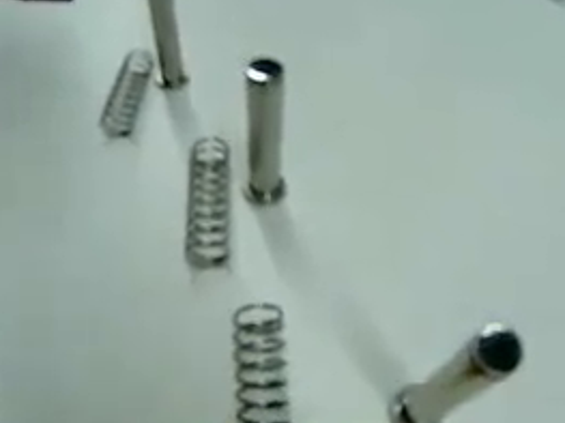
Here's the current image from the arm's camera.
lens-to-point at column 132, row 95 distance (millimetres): 198
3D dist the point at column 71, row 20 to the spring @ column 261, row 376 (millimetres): 266
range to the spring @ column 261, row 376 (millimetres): 132
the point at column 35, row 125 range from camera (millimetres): 200
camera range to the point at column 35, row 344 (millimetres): 133
